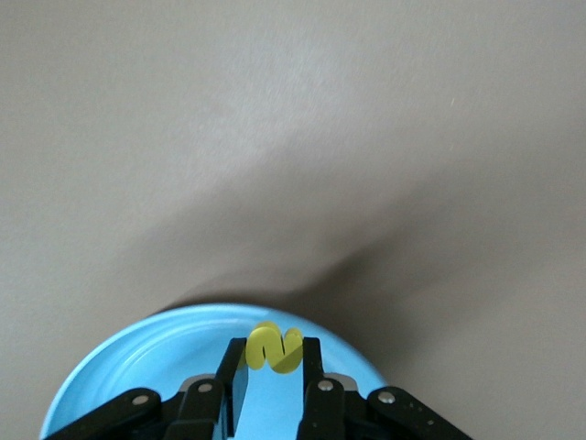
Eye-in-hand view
What's the as-the-crow-flies distance from pixel (31, 155) to the yellow letter @ (273, 346), in cm? Leave out the unit. 15.8
Can you tell how far the blue plate @ (137, 367) is from the camera, in cm? Leave out the unit. 19.5
How far is the yellow letter @ (273, 346) from where the picture was taken, in cm? Leave out the unit. 15.0
Check whether the distance from the camera to pixel (495, 32) exceeds 40 cm. Return a boolean. False
What's the depth to pixel (548, 257), in cm? Leave out the unit. 19.5
